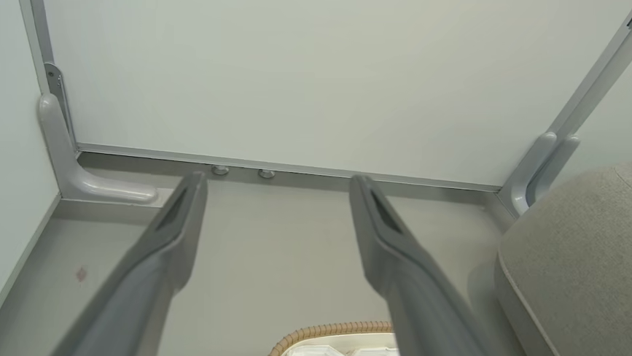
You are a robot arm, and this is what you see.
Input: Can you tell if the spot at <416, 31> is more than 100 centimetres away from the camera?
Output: No.
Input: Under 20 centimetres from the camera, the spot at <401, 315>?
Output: Yes.
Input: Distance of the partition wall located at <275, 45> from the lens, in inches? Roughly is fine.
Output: It's 22 inches away.
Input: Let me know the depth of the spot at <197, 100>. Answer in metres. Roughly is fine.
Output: Its depth is about 0.61 metres.
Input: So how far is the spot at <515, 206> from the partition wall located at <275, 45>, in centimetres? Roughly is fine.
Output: Around 65 centimetres.
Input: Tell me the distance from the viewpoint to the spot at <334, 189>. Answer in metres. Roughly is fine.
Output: Close to 0.84 metres.
